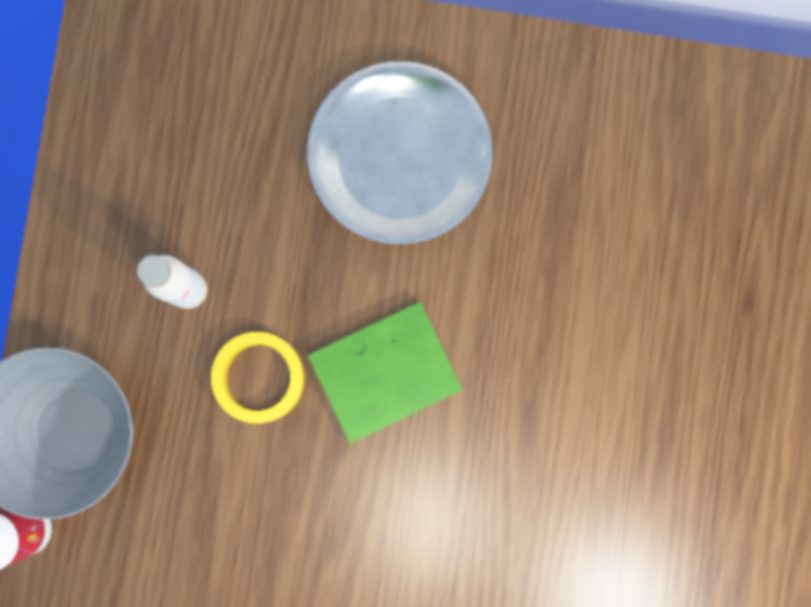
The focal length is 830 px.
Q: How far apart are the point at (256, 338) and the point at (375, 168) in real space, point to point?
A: About 23.8 centimeters
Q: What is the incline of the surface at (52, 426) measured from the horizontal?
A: About 0 degrees
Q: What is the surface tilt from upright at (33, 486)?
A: About 31 degrees
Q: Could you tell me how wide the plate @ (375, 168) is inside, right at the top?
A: About 19.8 centimeters
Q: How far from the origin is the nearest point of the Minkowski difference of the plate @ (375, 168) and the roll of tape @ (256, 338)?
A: About 14.5 centimeters
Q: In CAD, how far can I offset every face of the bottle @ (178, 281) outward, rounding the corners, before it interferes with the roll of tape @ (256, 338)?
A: About 5.9 centimeters
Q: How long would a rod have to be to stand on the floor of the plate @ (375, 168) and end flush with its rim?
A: About 2.2 centimeters
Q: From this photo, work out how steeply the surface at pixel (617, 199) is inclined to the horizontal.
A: About 0 degrees
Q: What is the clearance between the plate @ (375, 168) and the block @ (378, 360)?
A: About 6.6 centimeters
